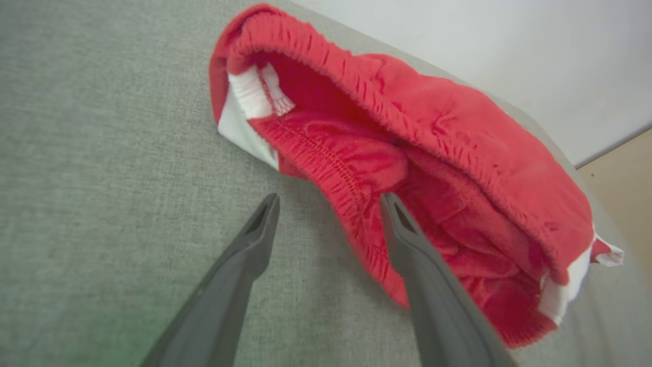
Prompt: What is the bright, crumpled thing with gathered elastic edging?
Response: It is a red piece of clothing with white parts and a gathered waistband, possibly shorts.

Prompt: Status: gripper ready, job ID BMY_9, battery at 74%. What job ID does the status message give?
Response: BMY_9

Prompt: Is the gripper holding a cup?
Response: No, it isn't.

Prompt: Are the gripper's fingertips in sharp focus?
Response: No, the gripper's fingers look soft and blurry.

Prompt: Quick check: how far is the spot at pixel (174, 131) from the garment located at (433, 153)? A rough figure will do. Don't use digits.
Response: one hundred twenty-two millimetres

